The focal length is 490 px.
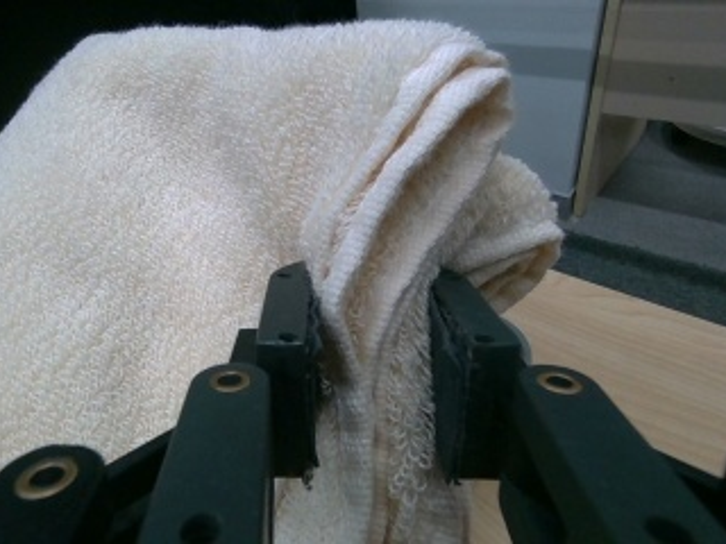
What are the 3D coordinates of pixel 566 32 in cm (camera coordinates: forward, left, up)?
(121.1, -48.0, 57.0)

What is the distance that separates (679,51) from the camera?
1130mm

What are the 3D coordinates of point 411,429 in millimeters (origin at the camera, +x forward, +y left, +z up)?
(85, -8, -27)

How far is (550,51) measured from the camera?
124.9 centimetres

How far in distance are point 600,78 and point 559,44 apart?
0.422ft

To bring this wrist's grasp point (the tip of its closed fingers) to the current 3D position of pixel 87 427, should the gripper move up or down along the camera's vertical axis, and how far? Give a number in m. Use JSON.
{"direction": "down", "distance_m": 0.026}

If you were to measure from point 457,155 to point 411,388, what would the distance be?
0.134 feet

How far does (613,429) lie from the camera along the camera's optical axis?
62mm

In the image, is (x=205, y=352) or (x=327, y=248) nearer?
(x=327, y=248)

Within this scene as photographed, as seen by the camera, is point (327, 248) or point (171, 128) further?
point (171, 128)

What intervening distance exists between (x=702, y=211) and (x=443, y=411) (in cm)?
164.2

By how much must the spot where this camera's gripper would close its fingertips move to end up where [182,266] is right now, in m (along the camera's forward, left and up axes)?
(0.005, 0.043, 0.008)

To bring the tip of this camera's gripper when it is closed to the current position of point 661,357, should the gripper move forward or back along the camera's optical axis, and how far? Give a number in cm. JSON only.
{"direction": "forward", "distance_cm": 28.5}

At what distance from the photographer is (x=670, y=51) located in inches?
44.89

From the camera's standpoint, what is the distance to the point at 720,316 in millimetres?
1204

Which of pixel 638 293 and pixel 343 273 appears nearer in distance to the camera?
pixel 343 273

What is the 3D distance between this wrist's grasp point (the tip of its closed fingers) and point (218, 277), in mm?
34

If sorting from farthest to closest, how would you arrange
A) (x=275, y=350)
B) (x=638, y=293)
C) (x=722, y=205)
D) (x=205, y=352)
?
(x=722, y=205) → (x=638, y=293) → (x=205, y=352) → (x=275, y=350)

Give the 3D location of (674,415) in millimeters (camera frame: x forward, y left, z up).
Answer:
(360, -215, -100)

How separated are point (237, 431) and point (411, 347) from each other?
0.127 feet

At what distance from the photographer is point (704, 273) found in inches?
50.29

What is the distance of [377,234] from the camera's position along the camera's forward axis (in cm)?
8.4

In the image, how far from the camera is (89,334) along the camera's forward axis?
11.1cm

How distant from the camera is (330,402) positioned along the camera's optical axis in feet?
0.288

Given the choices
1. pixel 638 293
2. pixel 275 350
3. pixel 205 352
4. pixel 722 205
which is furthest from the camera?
pixel 722 205

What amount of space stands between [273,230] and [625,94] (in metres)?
1.370

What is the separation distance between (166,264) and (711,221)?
162.1 cm
